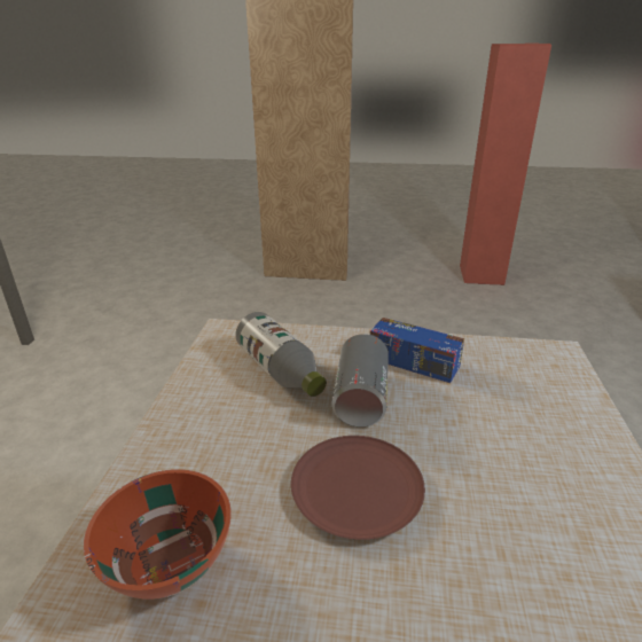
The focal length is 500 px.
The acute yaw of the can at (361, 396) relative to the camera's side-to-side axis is 82 deg.
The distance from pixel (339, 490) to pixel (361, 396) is 4.4 inches.
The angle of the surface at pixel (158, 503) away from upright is 29 deg.
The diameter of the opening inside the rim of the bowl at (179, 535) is 4.5 inches.
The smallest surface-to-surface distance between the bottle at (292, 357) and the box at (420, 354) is 3.7 inches.
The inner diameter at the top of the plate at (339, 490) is 5.4 inches.
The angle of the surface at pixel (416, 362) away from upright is 0 deg.
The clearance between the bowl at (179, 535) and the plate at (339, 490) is 2.9 inches.
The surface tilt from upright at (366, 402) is 0 deg.
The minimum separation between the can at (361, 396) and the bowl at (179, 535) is 7.0 inches.
